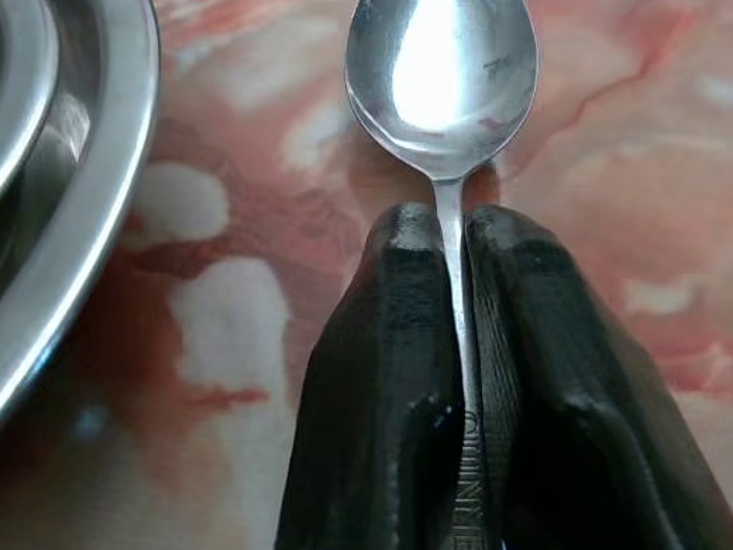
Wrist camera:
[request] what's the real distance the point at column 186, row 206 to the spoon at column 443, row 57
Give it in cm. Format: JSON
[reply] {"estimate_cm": 6.7}
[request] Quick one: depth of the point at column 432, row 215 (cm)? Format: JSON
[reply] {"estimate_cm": 8.8}
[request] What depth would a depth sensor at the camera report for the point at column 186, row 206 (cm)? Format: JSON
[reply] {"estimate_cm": 12.3}
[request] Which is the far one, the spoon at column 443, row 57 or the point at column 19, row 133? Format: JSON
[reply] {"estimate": "spoon at column 443, row 57"}
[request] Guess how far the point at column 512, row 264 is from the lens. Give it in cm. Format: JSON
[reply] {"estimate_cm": 7.2}
